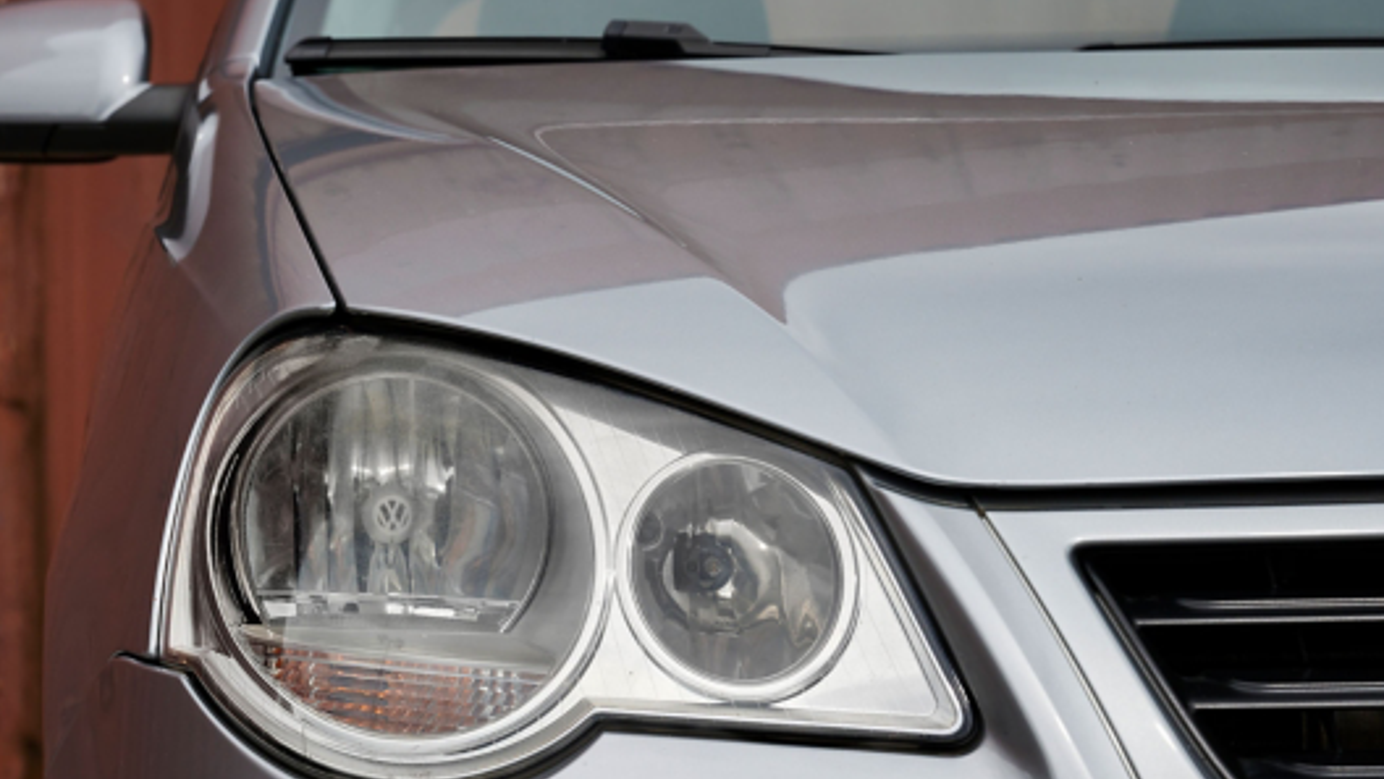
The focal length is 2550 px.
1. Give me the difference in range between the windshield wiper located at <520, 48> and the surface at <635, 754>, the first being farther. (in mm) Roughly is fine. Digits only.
522
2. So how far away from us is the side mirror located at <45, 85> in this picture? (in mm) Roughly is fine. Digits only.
1716
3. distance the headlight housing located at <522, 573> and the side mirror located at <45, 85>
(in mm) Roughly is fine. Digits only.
734
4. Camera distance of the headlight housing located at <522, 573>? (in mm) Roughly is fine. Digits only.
1138
